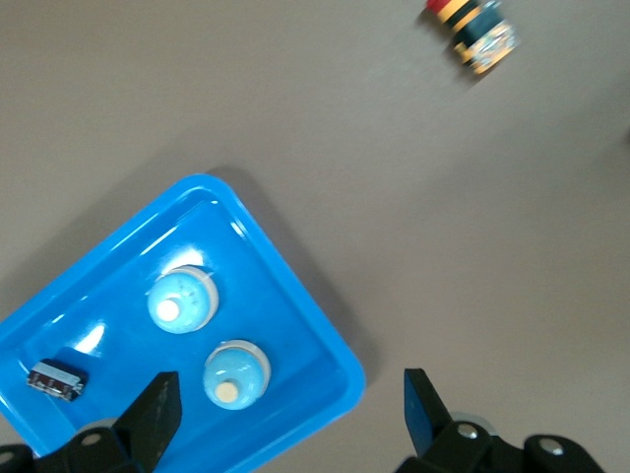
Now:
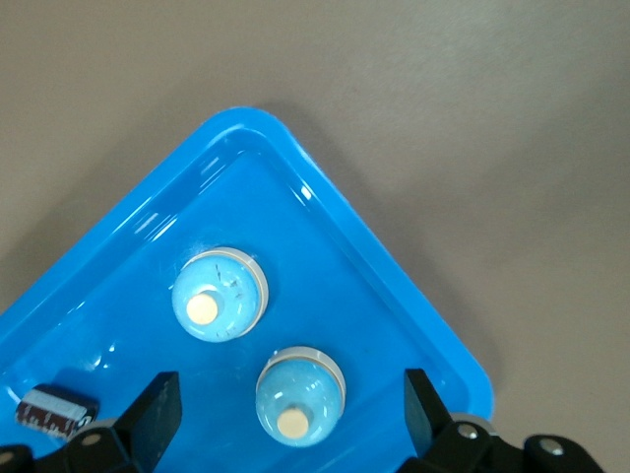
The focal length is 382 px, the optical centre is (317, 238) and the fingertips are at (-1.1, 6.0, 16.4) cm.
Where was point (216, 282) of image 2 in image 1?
[179, 292]
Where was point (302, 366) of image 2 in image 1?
[238, 353]
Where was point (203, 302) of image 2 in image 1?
[168, 305]
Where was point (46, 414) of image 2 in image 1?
[50, 380]
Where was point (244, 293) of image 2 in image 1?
[198, 300]
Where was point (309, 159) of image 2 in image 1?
[247, 211]
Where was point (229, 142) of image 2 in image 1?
[192, 197]
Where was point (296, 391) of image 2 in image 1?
[232, 371]
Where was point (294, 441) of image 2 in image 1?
[227, 405]
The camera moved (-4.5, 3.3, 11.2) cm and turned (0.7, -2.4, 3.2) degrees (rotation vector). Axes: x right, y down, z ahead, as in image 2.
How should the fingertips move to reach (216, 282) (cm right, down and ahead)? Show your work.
In image 1: (179, 292)
Lens distortion: small
With the camera's turn undone = (179, 292) rotated by (-0.7, 2.4, -3.2) degrees = (200, 303)
Shift in y = 303 − 282 = 21 px
Pixels from centre = 303 − 238 = 65 px
Depth = (focal length × move down − pixels from centre × move ahead) / shift = (382 × 3.3 − 65 × 11.2) / 21 = (1260.6 − 728) / 21 = 532.6 / 21 = 25.4 cm
Right of the camera = (x − centre x) × depth / focal length = (216 − 317) × 25.4 / 382 = -6.7 cm
Down from the camera = (y − centre y) × depth / focal length = (282 − 238) × 25.4 / 382 = 2.9 cm
Offset = (right, down, depth) − fingertips = (-6.7, 2.9, 25.4) − (-1.1, 6.0, 16.4) = (-5.6, -3.1, 9.0) cm
Between the fingers? no
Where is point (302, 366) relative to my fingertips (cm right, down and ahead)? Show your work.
In image 1: (238, 353)
Lens distortion: small
With the camera's turn undone = (238, 353) rotated by (-0.7, 2.4, -3.2) degrees = (261, 361)
Shift in x = 261 − 302 = -41 px
Pixels from centre = 261 − 317 = -56 px
Depth = (focal length × move right − pixels from centre × move ahead) / shift = (382 × (-4.5) − (-56) × 11.2) / (-41) = (-1719 − (-627.2)) / (-41) = -1091.8 / (-41) = 26.6 cm
Right of the camera = (x − centre x) × depth / focal length = (302 − 317) × 26.6 / 382 = -1.0 cm
Down from the camera = (y − centre y) × depth / focal length = (366 − 238) × 26.6 / 382 = 8.9 cm
Offset = (right, down, depth) − fingertips = (-1.0, 8.9, 26.6) − (-1.1, 6.0, 16.4) = (0.1, 2.9, 10.2) cm
Between the fingers? no
